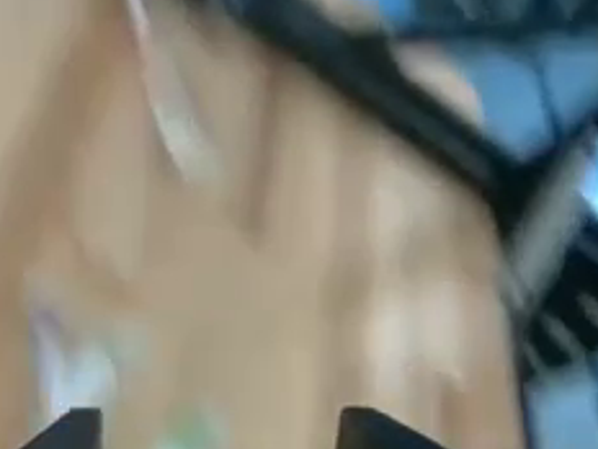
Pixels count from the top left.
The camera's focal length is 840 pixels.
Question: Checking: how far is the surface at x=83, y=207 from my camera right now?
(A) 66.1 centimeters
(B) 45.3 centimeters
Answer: (B) 45.3 centimeters

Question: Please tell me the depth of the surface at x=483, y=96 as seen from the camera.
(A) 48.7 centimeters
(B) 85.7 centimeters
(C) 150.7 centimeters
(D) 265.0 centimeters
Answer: (B) 85.7 centimeters

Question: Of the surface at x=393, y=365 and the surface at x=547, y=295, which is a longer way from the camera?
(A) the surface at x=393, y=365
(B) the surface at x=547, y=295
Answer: (B) the surface at x=547, y=295

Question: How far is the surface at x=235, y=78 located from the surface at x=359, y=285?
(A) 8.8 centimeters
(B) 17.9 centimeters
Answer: (B) 17.9 centimeters

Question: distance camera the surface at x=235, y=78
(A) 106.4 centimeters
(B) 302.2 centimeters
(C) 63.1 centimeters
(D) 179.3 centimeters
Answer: (C) 63.1 centimeters

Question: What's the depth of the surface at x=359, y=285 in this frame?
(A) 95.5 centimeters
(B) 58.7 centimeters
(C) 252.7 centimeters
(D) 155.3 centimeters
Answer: (B) 58.7 centimeters

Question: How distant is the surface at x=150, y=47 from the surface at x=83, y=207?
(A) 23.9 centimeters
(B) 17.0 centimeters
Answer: (B) 17.0 centimeters

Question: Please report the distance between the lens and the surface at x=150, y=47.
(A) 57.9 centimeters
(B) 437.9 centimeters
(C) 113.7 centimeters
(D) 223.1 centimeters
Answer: (A) 57.9 centimeters

